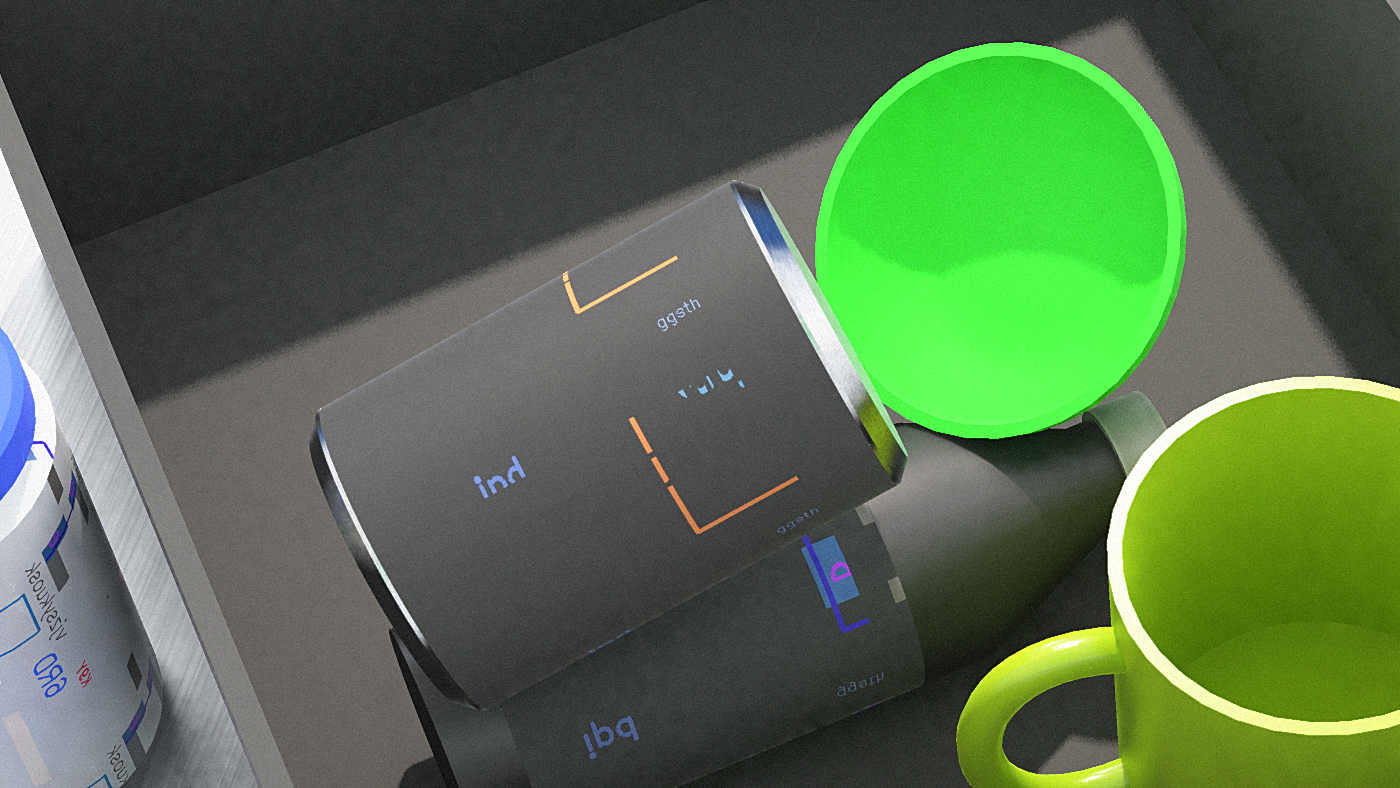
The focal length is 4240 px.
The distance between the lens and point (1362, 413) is 910 millimetres.
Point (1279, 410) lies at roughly 911 millimetres from the camera.
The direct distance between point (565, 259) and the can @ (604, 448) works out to 205 millimetres.
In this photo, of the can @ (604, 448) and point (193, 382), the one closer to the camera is the can @ (604, 448).
